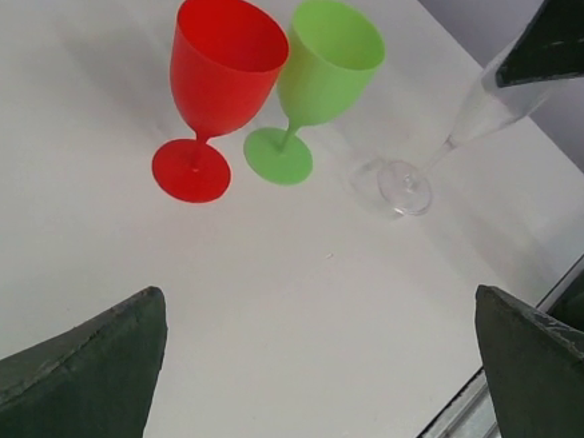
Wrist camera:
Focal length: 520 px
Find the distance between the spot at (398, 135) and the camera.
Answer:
639 millimetres
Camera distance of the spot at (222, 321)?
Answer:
441 millimetres
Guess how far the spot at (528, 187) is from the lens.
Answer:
674 millimetres
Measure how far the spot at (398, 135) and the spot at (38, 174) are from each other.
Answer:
398 millimetres
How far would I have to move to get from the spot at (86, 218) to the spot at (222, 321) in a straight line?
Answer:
144 millimetres
